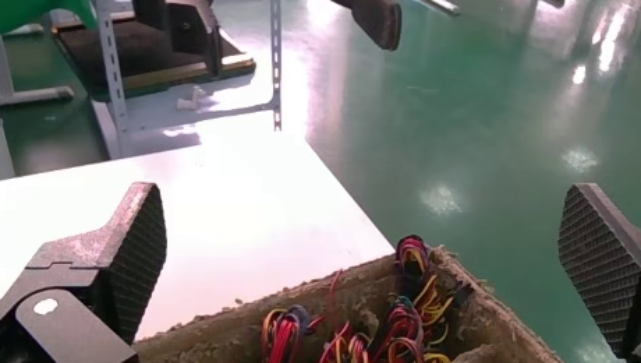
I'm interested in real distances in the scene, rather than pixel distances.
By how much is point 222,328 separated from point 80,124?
7.139ft

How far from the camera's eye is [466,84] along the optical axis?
307.1cm

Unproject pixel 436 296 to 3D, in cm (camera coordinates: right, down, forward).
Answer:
(9.1, 9.0, 47.9)

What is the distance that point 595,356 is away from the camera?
1686 mm

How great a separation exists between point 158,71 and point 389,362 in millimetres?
1633

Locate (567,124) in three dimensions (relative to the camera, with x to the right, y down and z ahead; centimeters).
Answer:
(113.8, -26.1, 277.8)

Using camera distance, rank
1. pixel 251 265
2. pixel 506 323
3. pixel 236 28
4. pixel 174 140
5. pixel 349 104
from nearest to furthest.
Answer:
1. pixel 506 323
2. pixel 251 265
3. pixel 174 140
4. pixel 349 104
5. pixel 236 28

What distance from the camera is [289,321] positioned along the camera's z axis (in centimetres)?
43.0

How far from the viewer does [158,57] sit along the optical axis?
1.961 metres

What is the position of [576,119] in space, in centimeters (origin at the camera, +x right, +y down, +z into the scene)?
(120.1, -29.3, 283.6)

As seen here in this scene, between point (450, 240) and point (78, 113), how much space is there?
1.554 meters

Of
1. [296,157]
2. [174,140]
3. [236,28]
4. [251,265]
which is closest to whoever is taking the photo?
[251,265]

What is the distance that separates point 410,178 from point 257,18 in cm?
170.4

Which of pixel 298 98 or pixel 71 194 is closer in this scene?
pixel 71 194

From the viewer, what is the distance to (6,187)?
39.75 inches

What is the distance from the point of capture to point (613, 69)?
10.960ft

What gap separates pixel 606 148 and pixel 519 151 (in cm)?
41.1

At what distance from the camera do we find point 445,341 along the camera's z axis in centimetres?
50.9

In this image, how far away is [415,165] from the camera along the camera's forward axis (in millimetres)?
2425

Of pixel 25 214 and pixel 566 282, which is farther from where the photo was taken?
pixel 566 282

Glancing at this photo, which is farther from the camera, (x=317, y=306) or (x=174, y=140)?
(x=174, y=140)

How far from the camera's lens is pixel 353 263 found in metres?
0.911

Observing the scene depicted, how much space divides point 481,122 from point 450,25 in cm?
121.0
